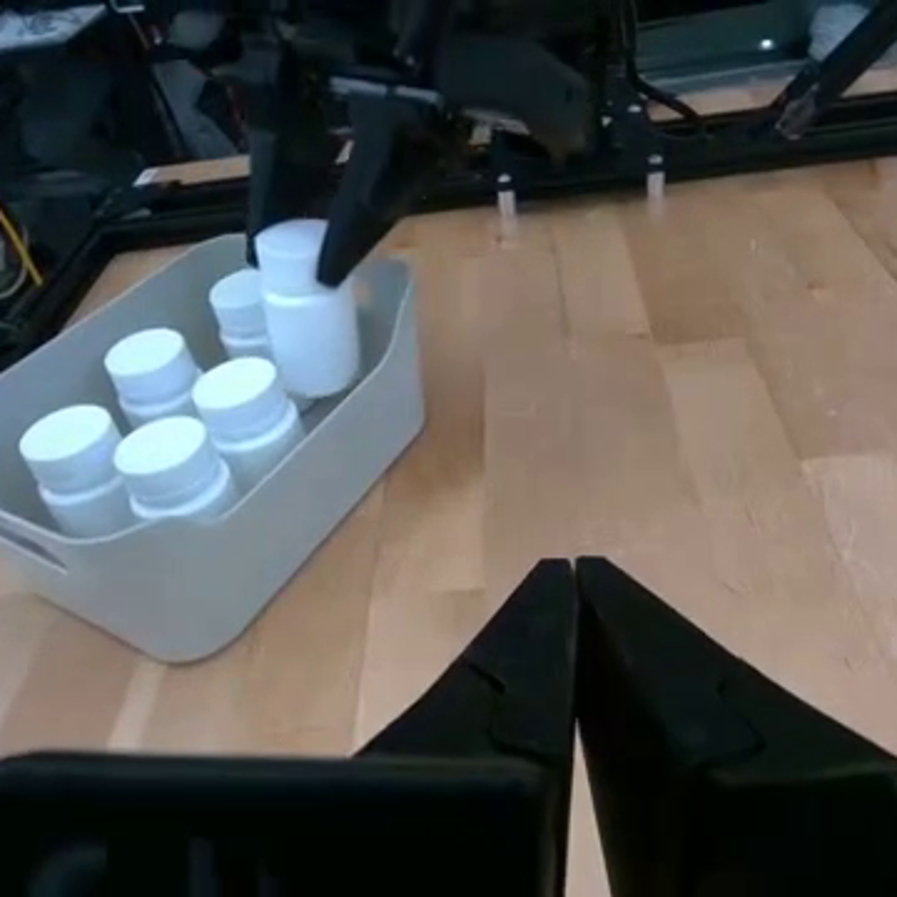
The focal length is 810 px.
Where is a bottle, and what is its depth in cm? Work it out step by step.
Location: (170, 462)
Edge pixels: (129, 489), (218, 458)
Apparent span = sqrt((218 - 129)**2 + (489 - 458)**2) = 94 px
True span ~ 3.4 cm
Depth = focal length * true span / apparent span = 810 * 3.4 / 94 = 29.3 cm
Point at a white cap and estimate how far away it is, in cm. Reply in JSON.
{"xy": [71, 439], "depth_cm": 31.6}
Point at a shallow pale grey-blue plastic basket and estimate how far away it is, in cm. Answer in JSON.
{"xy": [170, 581], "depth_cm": 28.4}
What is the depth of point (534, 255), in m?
0.53
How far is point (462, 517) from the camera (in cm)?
35.7
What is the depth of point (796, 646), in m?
0.29
